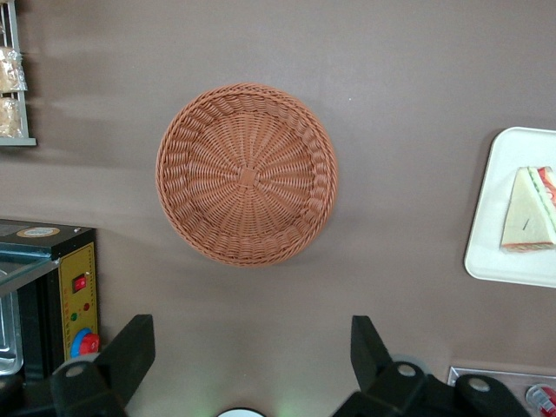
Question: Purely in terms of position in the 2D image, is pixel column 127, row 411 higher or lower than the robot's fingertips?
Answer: lower

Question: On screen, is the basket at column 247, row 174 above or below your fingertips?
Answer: above

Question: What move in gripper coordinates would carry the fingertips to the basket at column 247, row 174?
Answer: left 1.7 in, then up 1.9 in, then forward 16.9 in

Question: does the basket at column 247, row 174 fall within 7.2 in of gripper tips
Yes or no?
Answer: no

